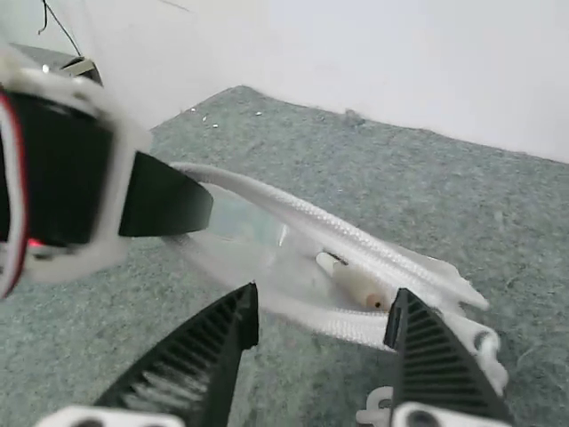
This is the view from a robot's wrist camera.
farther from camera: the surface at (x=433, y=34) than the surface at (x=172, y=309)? Yes.
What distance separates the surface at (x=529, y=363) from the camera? 23.2 cm.
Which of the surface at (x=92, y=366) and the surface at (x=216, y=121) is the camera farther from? The surface at (x=216, y=121).
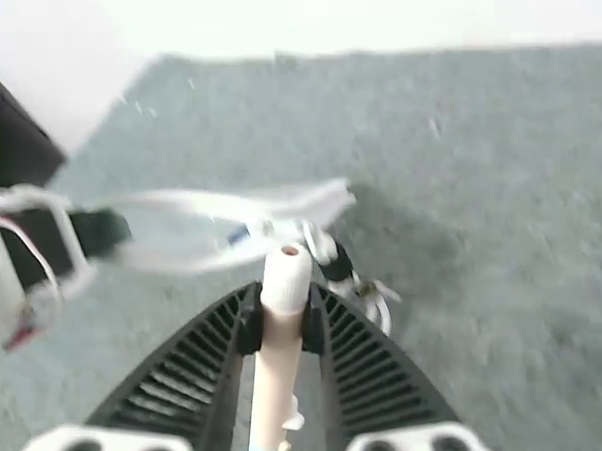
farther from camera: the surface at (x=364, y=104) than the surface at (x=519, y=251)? Yes.
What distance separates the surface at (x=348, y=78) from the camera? 55.3 cm.
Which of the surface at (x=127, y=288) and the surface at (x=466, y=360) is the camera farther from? The surface at (x=127, y=288).
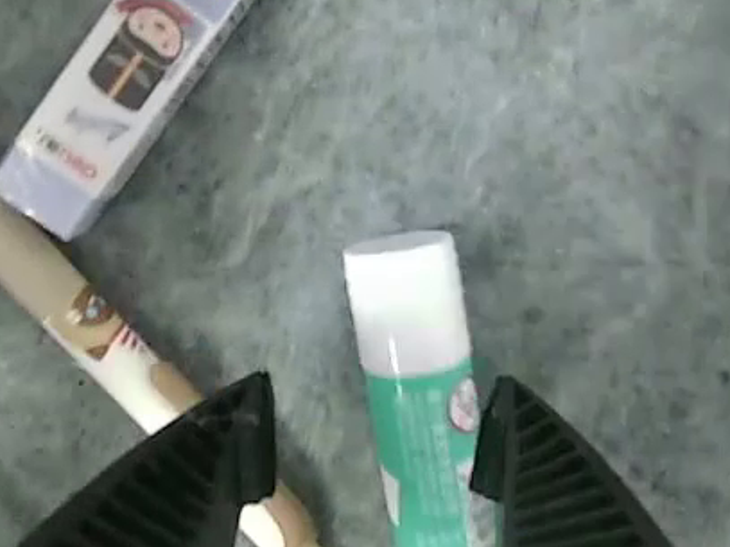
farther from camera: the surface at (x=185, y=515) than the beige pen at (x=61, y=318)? No.
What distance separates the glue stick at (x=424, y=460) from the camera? 14.4 cm.
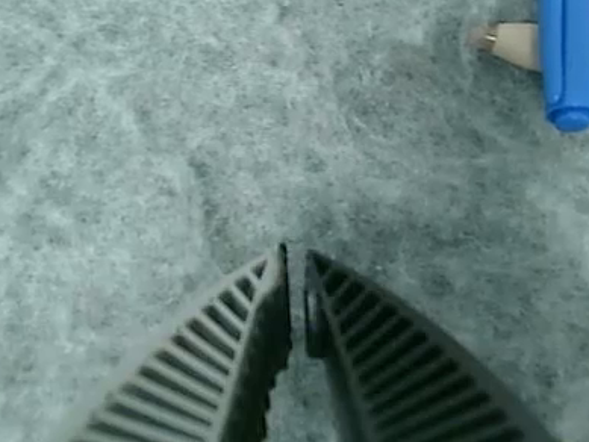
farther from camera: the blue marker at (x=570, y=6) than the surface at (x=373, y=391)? Yes.
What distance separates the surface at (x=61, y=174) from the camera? 17.8 cm.
